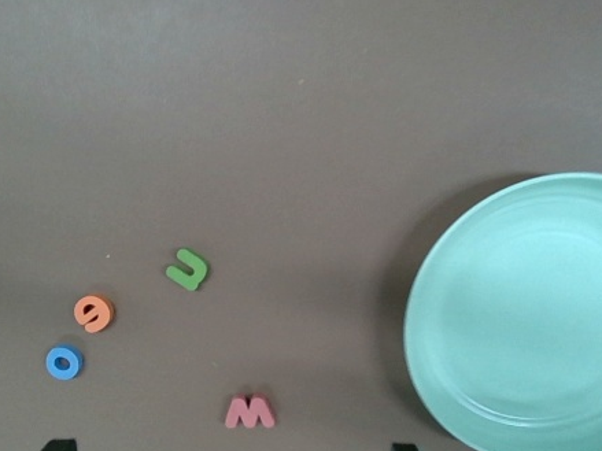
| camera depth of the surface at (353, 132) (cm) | 35 |
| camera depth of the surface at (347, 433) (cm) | 38 |
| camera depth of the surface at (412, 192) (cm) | 36 |
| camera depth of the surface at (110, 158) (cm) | 35 |
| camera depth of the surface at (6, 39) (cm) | 34 |
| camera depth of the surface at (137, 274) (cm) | 37 |
